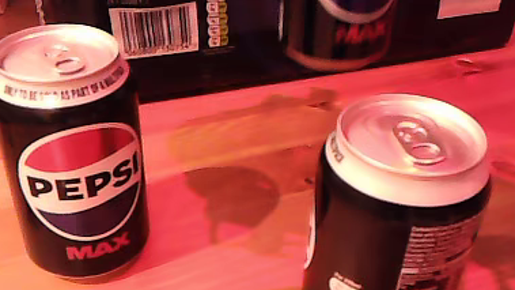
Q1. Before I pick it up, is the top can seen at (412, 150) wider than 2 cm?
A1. Yep

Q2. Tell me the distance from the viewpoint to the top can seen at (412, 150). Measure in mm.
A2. I'd estimate 219 mm.

